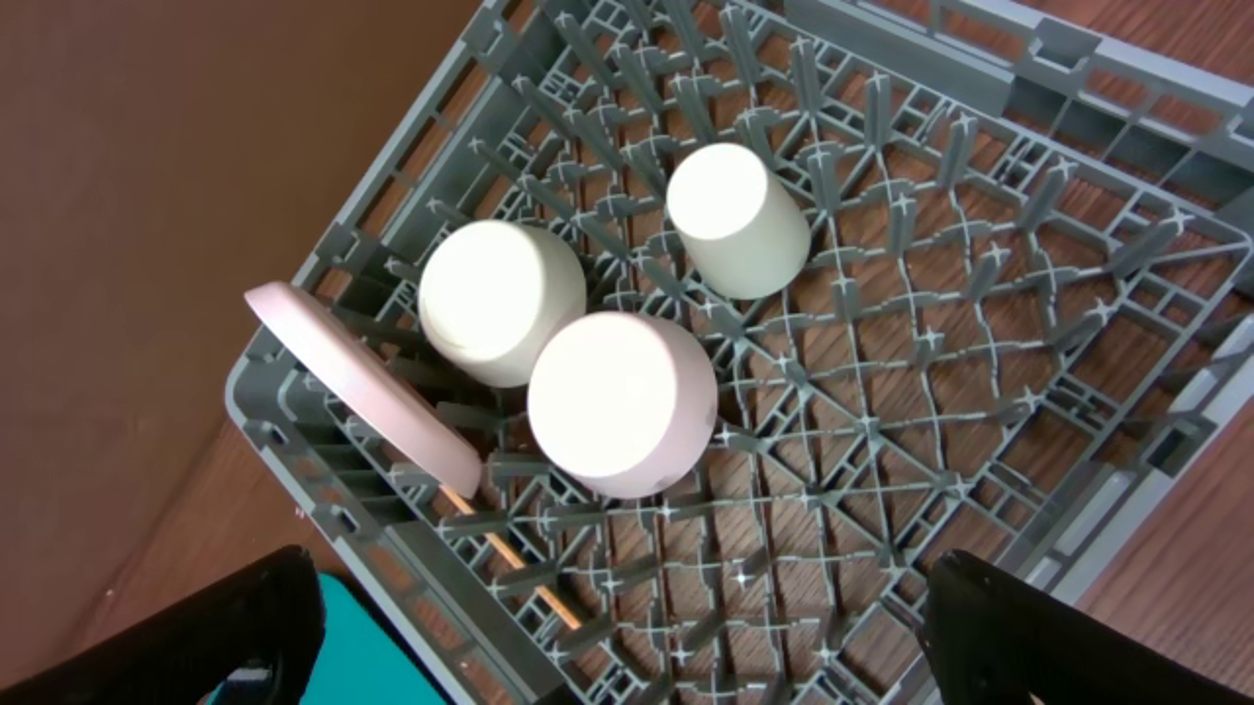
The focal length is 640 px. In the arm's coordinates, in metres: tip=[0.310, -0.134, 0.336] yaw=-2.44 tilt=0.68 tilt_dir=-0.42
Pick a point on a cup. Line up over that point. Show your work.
Cup: pixel (737, 218)
Going straight down, the gripper lands at: (798, 493)
Error right in the picture ≈ -0.017 m
Error up in the picture ≈ 0.147 m
Picture right, in the arm's axes = (cos(yaw), sin(yaw)) = (cos(-2.44), sin(-2.44)) = (-0.764, -0.645)
Picture up, in the arm's axes = (-sin(yaw), cos(yaw)) = (0.645, -0.764)
Move = error right × picture right + error up × picture up = -0.017 × (-0.764, -0.645) + 0.147 × (0.645, -0.764) = (0.108, -0.101) m
New position = tip + move = (0.310, -0.134) + (0.108, -0.101) = (0.418, -0.235) m
Distance to move = √(0.108² + (-0.101)²) = 0.148 m
Already lined up (within 0.02 m)? 0.148 ≥ 0.02, so no
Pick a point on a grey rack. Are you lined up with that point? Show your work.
Grey rack: pixel (1025, 282)
Going straight down, the gripper lands at: (798, 493)
Error right in the picture ≈ 0.136 m
Error up in the picture ≈ 0.124 m
Picture right, in the arm's axes = (cos(yaw), sin(yaw)) = (cos(-2.44), sin(-2.44)) = (-0.764, -0.645)
Picture up, in the arm's axes = (-sin(yaw), cos(yaw)) = (0.645, -0.764)
Move = error right × picture right + error up × picture up = 0.136 × (-0.764, -0.645) + 0.124 × (0.645, -0.764) = (-0.024, -0.182) m
New position = tip + move = (0.310, -0.134) + (-0.024, -0.182) = (0.286, -0.316) m
Distance to move = √((-0.024)² + (-0.182)²) = 0.184 m
Lined up (within 0.02 m)? 0.184 ≥ 0.02, so no
